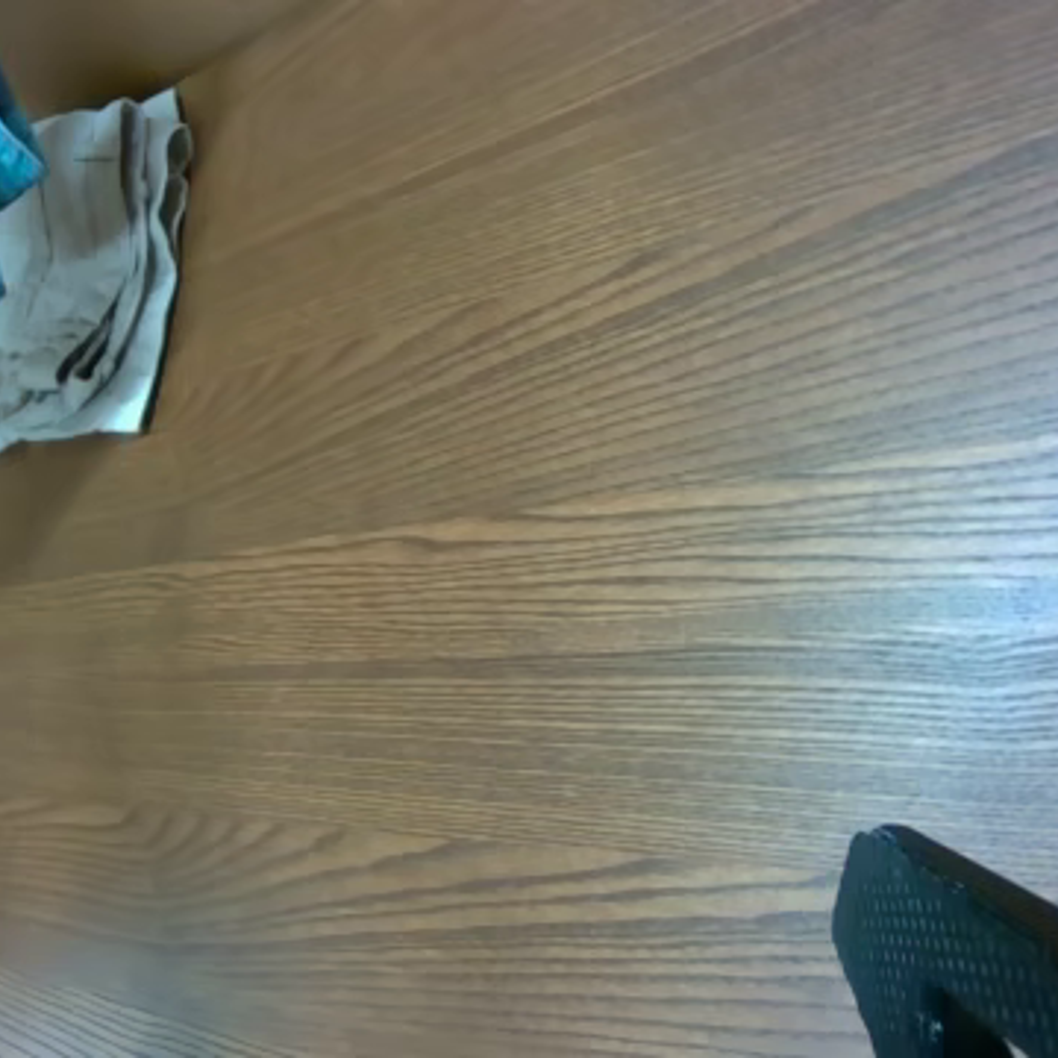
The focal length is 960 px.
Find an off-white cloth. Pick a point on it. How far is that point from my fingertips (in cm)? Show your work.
Where the fingertips would meet: at (391, 874), depth ≈ 9.5 cm
Off-white cloth: at (39, 368), depth ≈ 72.1 cm
Ahead = object depth − fingertip depth = 72.1 − 9.5 = 62.6 cm
Right of the fingertips ≈ -26.8 cm
Down from the fingertips ≈ -15.2 cm
Straight-line distance = √(ahead² + right² + down²) = √(62.6² + (-26.8)² + (-15.2)²) = 69.8 cm
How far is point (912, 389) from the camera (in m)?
0.38
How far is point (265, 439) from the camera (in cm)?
60.7
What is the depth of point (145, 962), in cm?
60.0
